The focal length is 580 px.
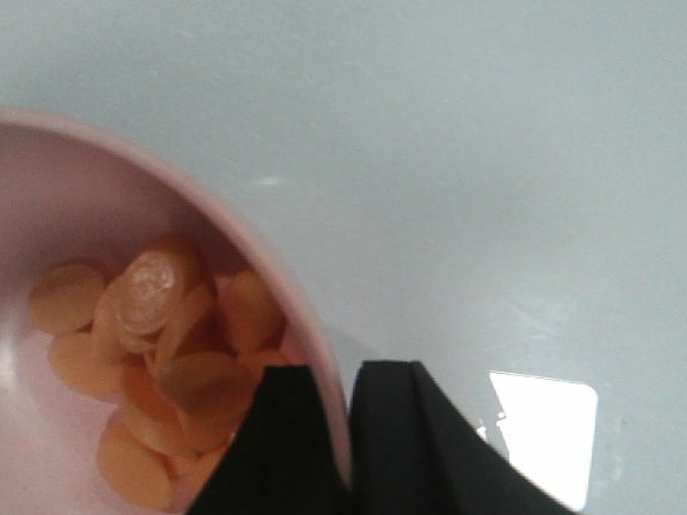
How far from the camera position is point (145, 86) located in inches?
8.45

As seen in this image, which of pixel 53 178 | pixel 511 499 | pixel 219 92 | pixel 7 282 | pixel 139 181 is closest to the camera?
pixel 511 499

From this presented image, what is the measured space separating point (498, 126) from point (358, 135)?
0.159 feet

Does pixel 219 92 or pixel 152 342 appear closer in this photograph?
pixel 152 342

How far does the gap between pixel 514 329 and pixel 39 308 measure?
0.494 ft

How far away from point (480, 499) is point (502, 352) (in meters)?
0.14

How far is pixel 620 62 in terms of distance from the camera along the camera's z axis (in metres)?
0.20

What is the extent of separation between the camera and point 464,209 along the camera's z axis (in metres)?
0.20

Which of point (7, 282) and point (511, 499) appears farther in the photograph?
point (7, 282)

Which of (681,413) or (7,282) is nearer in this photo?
(7,282)

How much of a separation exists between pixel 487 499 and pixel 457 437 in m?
0.01

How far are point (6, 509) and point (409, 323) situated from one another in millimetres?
133

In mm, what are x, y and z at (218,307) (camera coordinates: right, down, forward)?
(-32, 13, 149)

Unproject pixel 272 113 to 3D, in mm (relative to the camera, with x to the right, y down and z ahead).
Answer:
(-26, -52, 209)

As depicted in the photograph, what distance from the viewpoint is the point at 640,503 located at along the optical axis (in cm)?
20.4

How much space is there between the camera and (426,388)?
0.10m

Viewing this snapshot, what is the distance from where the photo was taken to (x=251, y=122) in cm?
21.0

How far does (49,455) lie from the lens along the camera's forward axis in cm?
15.6

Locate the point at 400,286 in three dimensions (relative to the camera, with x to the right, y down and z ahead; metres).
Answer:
(0.021, 0.010, 0.209)

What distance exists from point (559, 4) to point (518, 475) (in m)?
0.17

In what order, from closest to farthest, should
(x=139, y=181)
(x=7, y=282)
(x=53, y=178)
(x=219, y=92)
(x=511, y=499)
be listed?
(x=511, y=499) → (x=53, y=178) → (x=7, y=282) → (x=139, y=181) → (x=219, y=92)

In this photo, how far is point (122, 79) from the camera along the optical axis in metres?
0.22

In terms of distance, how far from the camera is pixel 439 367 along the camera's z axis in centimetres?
21.0
